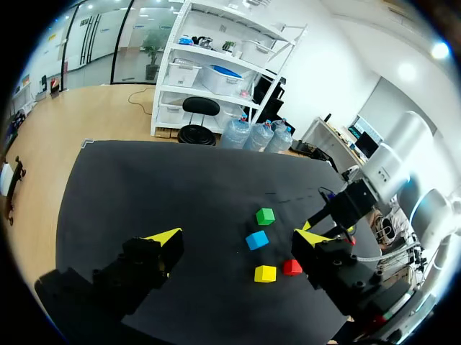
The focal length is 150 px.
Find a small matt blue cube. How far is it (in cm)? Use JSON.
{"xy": [256, 240], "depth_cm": 27.6}
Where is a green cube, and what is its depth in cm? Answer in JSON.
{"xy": [264, 215], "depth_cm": 32.7}
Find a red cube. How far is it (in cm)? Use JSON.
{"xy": [292, 269], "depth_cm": 25.7}
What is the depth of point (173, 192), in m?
0.30
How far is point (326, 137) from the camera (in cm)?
291.7
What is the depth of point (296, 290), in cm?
24.8
